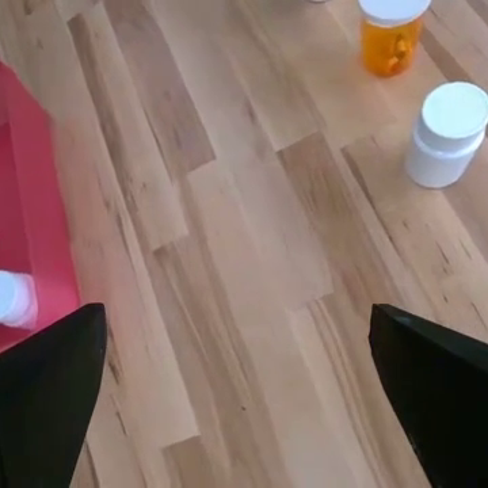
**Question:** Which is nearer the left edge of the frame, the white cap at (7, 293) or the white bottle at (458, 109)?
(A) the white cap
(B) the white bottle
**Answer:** (A) the white cap

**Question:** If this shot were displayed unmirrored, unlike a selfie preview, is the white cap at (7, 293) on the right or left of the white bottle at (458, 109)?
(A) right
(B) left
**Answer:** (B) left

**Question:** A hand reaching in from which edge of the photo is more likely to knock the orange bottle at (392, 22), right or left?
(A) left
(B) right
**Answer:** (B) right

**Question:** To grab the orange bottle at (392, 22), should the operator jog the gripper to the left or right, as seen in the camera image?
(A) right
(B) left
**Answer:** (A) right

